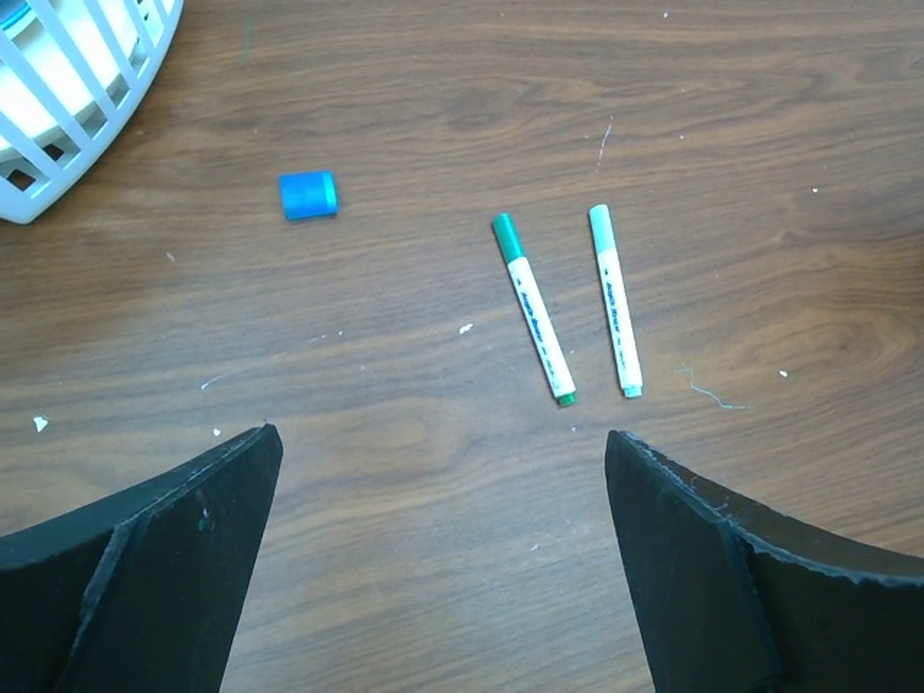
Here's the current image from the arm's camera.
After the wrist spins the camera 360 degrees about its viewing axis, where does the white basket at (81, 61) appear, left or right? left
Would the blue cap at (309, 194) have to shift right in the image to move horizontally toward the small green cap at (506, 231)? yes
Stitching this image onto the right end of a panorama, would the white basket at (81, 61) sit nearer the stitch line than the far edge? yes
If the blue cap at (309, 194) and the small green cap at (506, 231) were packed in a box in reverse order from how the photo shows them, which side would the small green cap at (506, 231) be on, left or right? left
